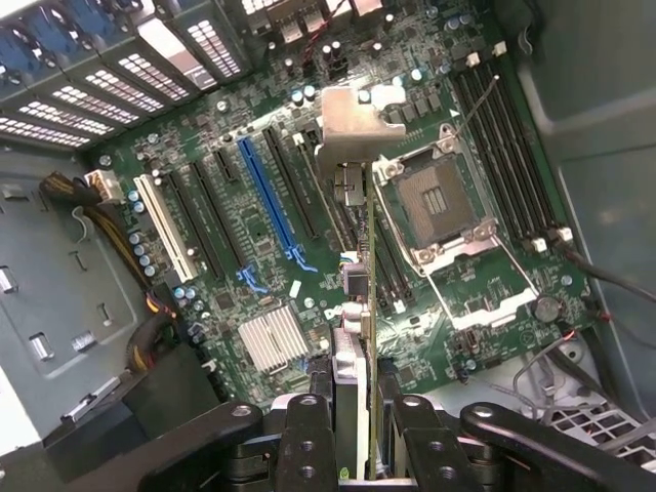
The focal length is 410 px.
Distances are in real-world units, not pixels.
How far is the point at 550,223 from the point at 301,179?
7.60 inches

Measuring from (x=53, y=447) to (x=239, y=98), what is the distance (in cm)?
24.5

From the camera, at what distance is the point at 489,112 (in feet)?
0.986

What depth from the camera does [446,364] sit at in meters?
0.326

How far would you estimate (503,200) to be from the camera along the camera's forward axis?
0.997 ft

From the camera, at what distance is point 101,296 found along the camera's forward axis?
0.269m

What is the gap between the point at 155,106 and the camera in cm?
28.4

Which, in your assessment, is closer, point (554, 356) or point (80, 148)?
point (80, 148)

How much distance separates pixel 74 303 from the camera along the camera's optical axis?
0.241 meters

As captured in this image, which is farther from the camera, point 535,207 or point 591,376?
point 591,376

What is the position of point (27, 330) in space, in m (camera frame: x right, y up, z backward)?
(-0.151, -0.040, -0.201)

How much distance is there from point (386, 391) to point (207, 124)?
25.3 cm

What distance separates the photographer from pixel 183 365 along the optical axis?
282mm

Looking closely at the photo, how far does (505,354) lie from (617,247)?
114 mm

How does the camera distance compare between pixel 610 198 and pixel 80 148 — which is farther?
pixel 80 148

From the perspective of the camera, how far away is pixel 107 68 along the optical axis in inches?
8.32

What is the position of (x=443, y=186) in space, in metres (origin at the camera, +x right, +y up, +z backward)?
(0.088, 0.049, -0.306)

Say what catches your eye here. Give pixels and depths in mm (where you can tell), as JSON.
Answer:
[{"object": "gpu", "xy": [355, 276]}, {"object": "CPU socket", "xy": [436, 200], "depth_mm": 309}]
